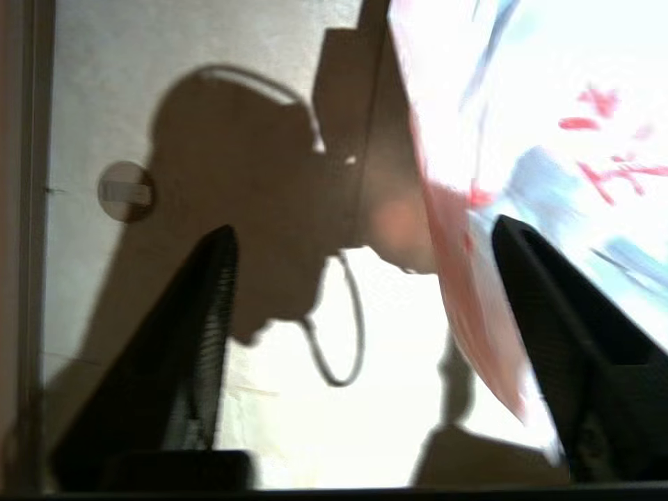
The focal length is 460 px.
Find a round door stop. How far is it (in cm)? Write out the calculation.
Position in the image: (122, 191)
Opposite edges: (126, 161), (126, 223)
Span in the image = 223 − 161 = 62 px
True span ≈ 6.2 cm
Depth = focal length × true span ÷ span in the image = 460 × 6.2 ÷ 62 = 46.0 cm
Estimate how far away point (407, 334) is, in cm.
45.0
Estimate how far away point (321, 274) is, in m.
0.450
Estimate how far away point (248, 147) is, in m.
0.438
